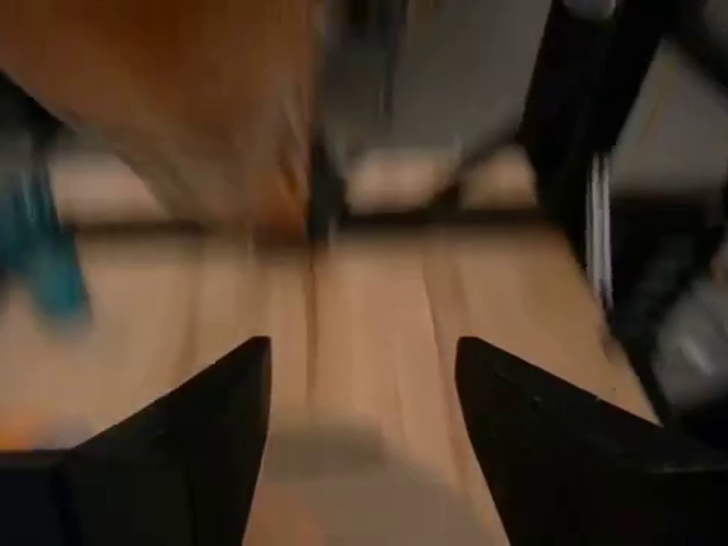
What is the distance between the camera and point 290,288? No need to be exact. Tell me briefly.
Roughly 0.59 m from the viewpoint.
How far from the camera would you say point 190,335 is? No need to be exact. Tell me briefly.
Close to 0.54 m.
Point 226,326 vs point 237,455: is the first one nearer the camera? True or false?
false
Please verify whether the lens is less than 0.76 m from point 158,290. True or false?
true
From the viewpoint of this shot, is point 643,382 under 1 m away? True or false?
true
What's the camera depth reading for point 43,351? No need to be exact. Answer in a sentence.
That's 0.51 m.
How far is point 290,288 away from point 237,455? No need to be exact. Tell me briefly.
About 0.52 m, straight-line.
